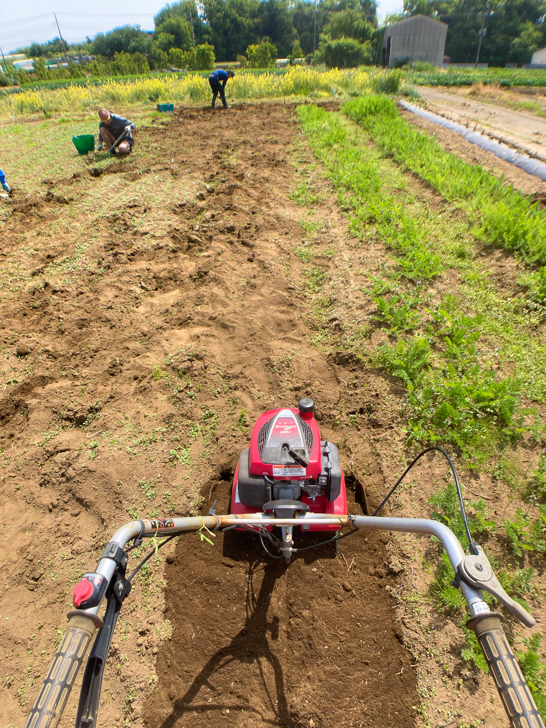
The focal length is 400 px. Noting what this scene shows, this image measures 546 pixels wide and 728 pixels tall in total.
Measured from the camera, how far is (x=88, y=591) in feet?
4.32

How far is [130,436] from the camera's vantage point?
3.81m

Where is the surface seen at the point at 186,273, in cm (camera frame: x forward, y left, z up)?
(587, 126, 131)

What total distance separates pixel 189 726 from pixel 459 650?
5.38 ft

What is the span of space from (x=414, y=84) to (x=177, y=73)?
1426 centimetres

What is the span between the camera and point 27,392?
4.30 meters

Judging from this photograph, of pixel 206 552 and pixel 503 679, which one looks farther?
pixel 206 552

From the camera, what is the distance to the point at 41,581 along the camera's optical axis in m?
2.95

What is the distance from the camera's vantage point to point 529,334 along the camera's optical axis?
4.45 meters

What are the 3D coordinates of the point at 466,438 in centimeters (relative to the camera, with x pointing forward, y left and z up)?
(352, -169, -65)

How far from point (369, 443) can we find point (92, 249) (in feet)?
17.1

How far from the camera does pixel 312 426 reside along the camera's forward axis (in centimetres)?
287

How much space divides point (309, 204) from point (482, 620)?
7384 millimetres

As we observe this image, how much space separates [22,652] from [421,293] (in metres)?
5.08

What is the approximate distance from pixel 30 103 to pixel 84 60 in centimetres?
5390

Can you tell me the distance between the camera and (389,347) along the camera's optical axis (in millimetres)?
4398

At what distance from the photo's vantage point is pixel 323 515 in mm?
2166

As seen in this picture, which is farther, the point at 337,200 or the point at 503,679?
the point at 337,200

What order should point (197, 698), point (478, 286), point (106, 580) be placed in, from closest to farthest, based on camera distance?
point (106, 580) < point (197, 698) < point (478, 286)

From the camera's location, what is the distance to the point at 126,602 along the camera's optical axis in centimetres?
278

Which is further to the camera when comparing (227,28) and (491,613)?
(227,28)

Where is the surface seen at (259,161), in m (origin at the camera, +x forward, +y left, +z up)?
(9.29, 0.31, 4.65)

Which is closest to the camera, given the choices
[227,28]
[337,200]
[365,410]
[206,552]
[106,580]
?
[106,580]
